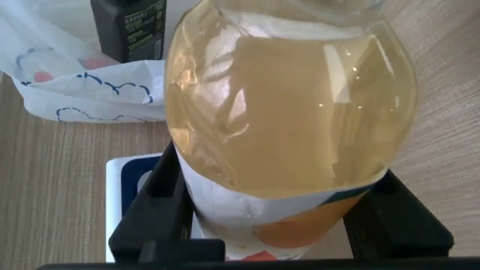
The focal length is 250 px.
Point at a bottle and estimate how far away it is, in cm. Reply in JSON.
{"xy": [129, 19], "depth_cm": 22.7}
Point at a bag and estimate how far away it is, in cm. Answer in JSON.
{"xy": [77, 88], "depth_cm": 18.9}
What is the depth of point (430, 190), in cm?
29.6
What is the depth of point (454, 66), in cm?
27.3
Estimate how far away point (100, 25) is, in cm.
23.4
